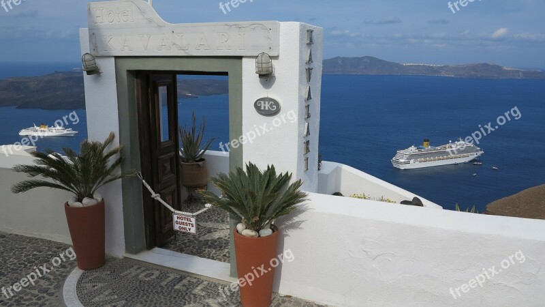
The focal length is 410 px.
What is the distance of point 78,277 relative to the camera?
521 centimetres

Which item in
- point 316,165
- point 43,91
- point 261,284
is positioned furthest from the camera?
point 43,91

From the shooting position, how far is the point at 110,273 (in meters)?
5.32

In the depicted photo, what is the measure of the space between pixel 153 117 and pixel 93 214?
1483 millimetres

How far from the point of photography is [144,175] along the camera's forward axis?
5.63 meters

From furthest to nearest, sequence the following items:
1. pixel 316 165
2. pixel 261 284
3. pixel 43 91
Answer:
pixel 43 91 > pixel 316 165 > pixel 261 284

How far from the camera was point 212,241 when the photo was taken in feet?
20.6

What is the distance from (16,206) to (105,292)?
2.84 m

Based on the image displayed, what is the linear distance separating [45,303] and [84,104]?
273 cm

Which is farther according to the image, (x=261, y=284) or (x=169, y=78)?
(x=169, y=78)

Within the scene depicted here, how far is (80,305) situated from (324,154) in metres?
58.5

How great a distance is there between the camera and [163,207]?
607cm

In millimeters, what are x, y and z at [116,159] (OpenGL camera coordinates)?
(-2045, -85, -5379)

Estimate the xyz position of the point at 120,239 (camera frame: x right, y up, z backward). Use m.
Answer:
(-2.12, -1.19, -5.71)

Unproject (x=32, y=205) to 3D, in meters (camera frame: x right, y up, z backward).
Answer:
(-3.76, -0.82, -6.42)

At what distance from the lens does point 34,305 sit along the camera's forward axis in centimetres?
462

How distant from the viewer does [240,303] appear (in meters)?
4.68

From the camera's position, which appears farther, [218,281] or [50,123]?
[50,123]

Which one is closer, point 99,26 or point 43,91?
point 99,26

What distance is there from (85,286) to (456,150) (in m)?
55.3

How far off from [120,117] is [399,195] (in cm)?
463

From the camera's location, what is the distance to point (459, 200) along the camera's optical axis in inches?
1930

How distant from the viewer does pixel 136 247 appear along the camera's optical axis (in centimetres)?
571
